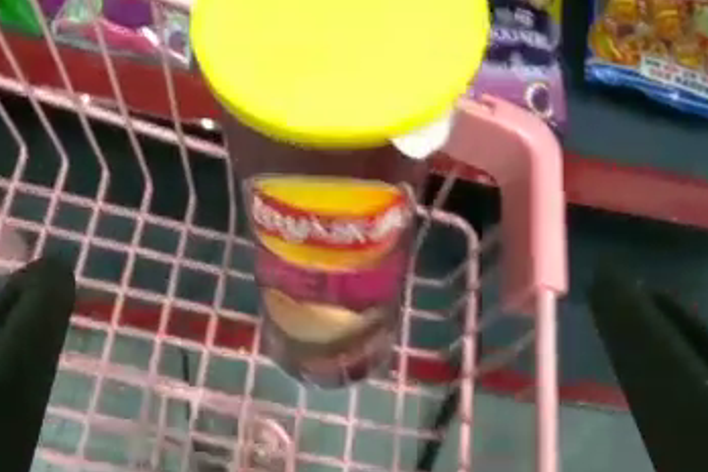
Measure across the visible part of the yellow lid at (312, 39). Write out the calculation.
Physical size ≈ 7.0 cm
Edge pixels: (192, 39), (487, 39)
Size in pixels = 487 - 192 = 295 px
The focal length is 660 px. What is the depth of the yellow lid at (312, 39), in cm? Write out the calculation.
Distance = focal length * physical size / size in pixels = 660 * 7.0 / 295 = 15.7 cm
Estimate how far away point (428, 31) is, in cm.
15.5
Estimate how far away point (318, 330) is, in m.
0.251
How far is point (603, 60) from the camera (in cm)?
54.7
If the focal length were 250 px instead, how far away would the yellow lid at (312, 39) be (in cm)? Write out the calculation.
Distance = focal length * physical size / size in pixels = 250 * 7.0 / 295 = 5.9 cm
